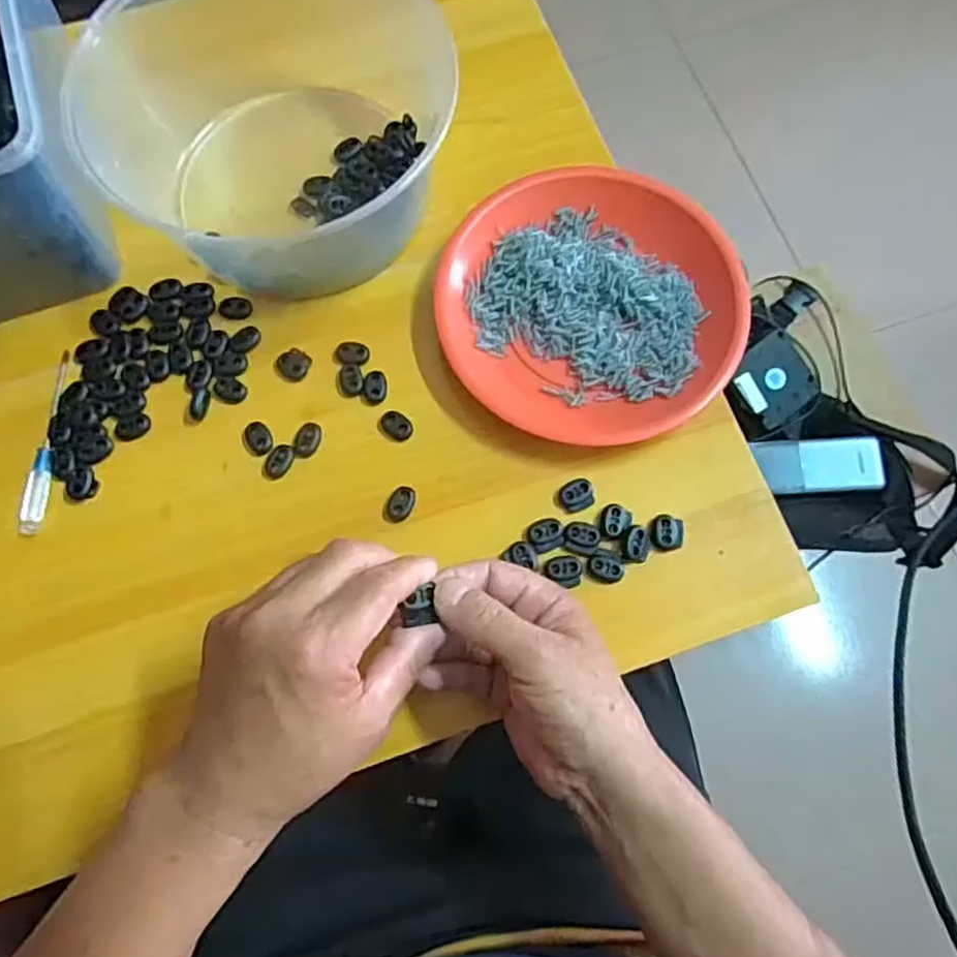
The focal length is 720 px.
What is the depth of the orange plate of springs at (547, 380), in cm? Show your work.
Edge pixels: (432, 306), (750, 306)
Actual size: about 20.4 cm
Apparent size = 750 - 432 = 318 px
Depth = focal length * actual size / apparent size = 720 * 20.4 / 318 = 46.2 cm
